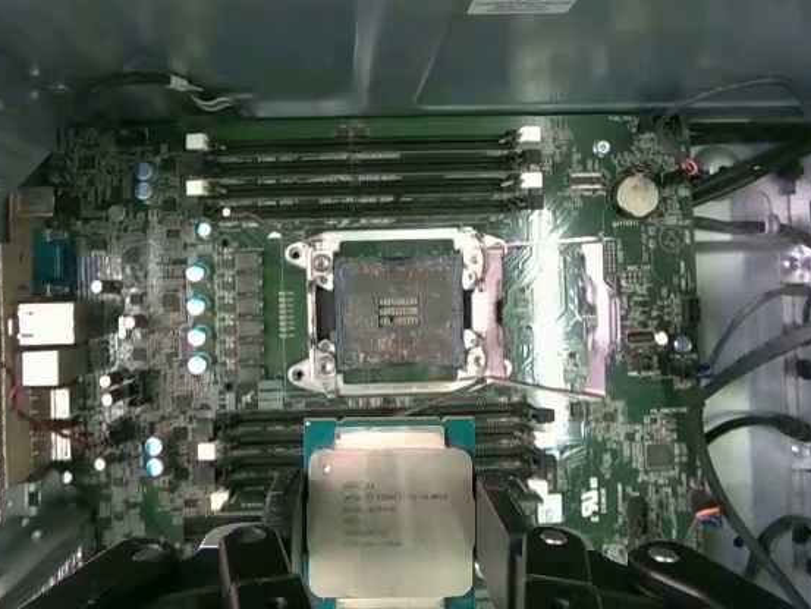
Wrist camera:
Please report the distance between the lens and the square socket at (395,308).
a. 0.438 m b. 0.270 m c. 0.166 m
b.
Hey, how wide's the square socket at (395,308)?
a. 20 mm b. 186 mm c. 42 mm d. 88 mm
d.
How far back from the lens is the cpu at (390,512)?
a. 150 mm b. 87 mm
a.
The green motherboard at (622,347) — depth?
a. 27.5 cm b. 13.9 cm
a.
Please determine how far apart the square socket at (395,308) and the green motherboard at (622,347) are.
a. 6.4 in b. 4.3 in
b.
